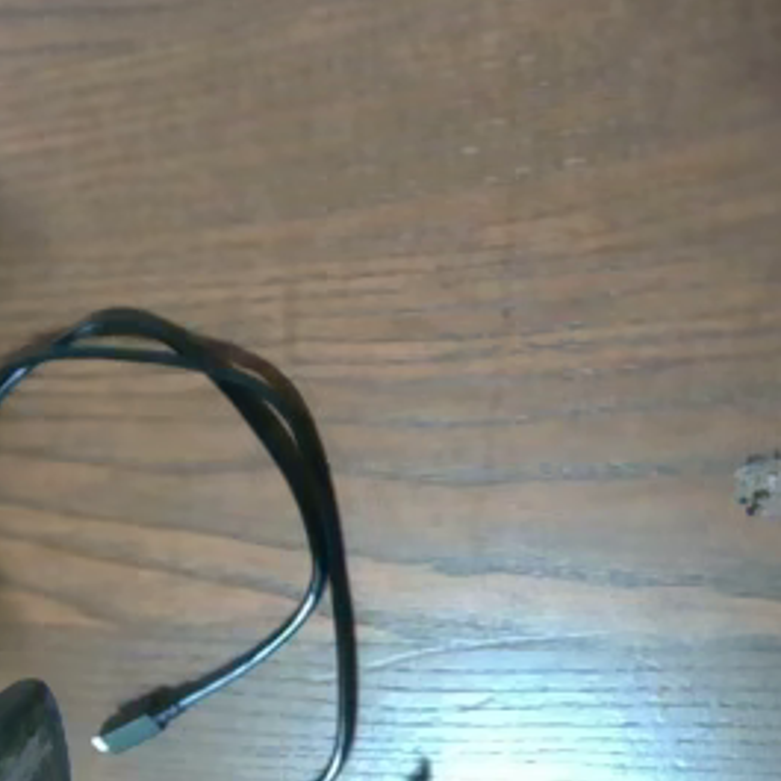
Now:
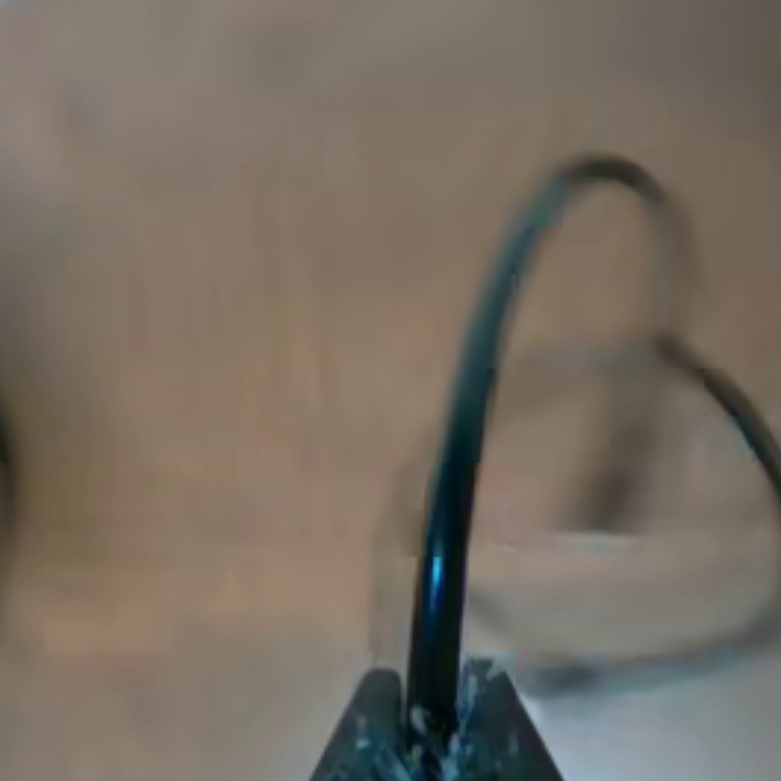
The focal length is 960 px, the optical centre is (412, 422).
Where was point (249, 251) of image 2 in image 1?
[191, 119]
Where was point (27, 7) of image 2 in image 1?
out of view
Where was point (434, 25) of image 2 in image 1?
out of view
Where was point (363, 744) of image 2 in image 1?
on the gripper
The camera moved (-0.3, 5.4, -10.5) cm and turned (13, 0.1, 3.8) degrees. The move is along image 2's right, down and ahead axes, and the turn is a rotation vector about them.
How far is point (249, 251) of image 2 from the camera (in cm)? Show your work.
Same point in image 1: (191, 119)
Lens distortion: small
Without the rotation = (191, 119) rotated by (-13, -0.1, -3.8) degrees = (187, 360)
Shift in y = 360 - 251 = 109 px
Pixels from centre = 360 - 422 = -62 px
Depth = (focal length * move down - pixels from centre * move ahead) / shift = (960 * 5.4 - (-62) * (-10.5)) / 109 = (5184 - 651) / 109 = 4533 / 109 = 41.6 cm
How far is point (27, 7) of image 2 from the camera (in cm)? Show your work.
Same point in image 1: out of view, so can't triangulate
Depth by eye: about 48.5 cm
